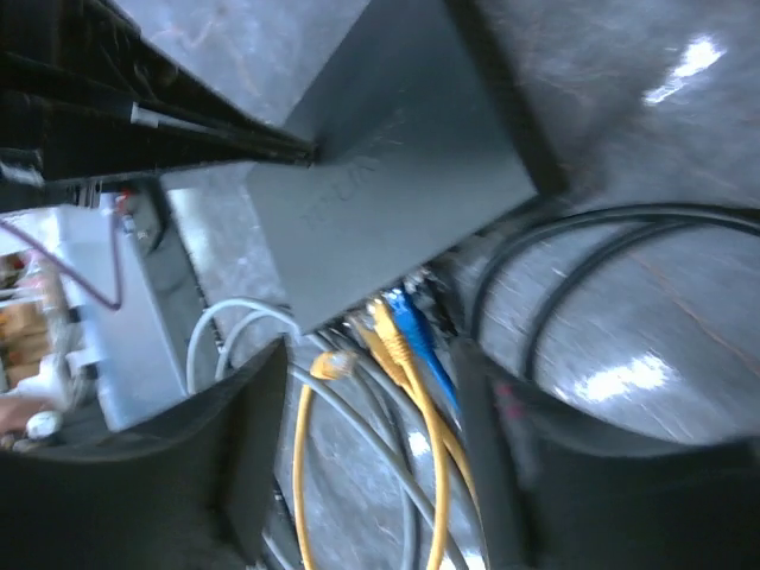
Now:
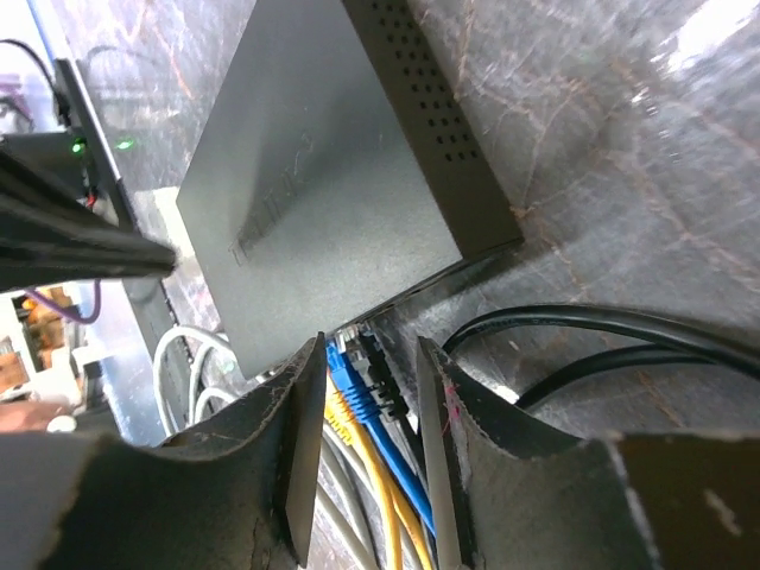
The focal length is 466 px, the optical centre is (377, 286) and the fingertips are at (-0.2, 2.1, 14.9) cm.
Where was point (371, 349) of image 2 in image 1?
[435, 291]
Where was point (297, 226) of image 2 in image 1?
[379, 188]
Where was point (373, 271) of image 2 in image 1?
[452, 216]
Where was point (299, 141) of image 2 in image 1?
[393, 117]
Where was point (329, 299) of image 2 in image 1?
[405, 245]
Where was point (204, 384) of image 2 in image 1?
[233, 363]
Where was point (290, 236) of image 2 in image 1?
[371, 197]
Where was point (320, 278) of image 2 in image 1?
[398, 228]
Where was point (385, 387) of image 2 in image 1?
[445, 322]
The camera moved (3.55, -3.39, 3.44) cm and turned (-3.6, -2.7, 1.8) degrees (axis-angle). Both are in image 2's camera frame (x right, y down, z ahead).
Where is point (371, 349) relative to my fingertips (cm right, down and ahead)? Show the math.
Match in image 1: (435, 291)
Lens distortion: small
Without the rotation = (435, 291) rotated by (3.6, 2.7, -1.8) degrees = (457, 259)
Shift in y = 259 − 349 = -90 px
Pixels from centre = 259 − 286 = -27 px
Depth = (focal length × move down − pixels from centre × move ahead) / shift = (466 × (-3.39) − (-27) × 3.44) / (-90) = (-1579.74 − (-92.88)) / (-90) = -1486.86 / (-90) = 16.5 cm
Right of the camera = (x − centre x) × depth / focal length = (371 − 377) × 16.5 / 466 = -0.2 cm
Down from the camera = (y − centre y) × depth / focal length = (349 − 286) × 16.5 / 466 = 2.2 cm
From the fingertips = (right, down, depth) − fingertips = (-0.2, 2.2, 16.5) − (-0.2, 2.1, 14.9) = (0.0, 0.1, 1.6) cm
If I closed now, would that point be between the fingertips? maybe
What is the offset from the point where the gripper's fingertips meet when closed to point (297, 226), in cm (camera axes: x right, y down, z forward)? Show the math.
Match in image 1: (379, 188)
Lens distortion: small
Without the rotation = (379, 188) rotated by (3.6, 2.7, -1.8) degrees = (398, 156)
Shift in x = 398 − 297 = 101 px
Pixels from centre = 398 − 377 = 21 px
Depth = (focal length × move right − pixels from centre × move ahead) / shift = (466 × 3.55 − 21 × 3.44) / 101 = (1654.3 − 72.24) / 101 = 1582.06 / 101 = 15.7 cm
Right of the camera = (x − centre x) × depth / focal length = (297 − 377) × 15.7 / 466 = -2.7 cm
Down from the camera = (y − centre y) × depth / focal length = (226 − 286) × 15.7 / 466 = -2.0 cm
From the fingertips = (right, down, depth) − fingertips = (-2.7, -2.0, 15.7) − (-0.2, 2.1, 14.9) = (-2.5, -4.1, 0.8) cm
If I closed now, would that point be between the fingertips? no
